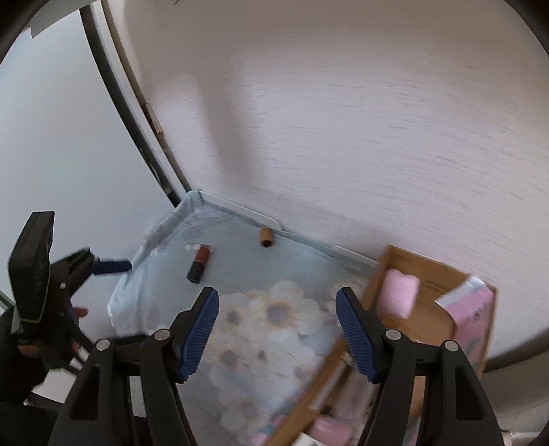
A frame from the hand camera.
depth to the surface at column 399, row 75 (centimeters): 11.7
the surface at column 302, row 342 depth value (centimeters): 28.5
which farther the surface at column 254, row 356 vs the surface at column 251, row 304: surface at column 251, row 304
the surface at column 194, row 336 camera range (centimeters): 7.5
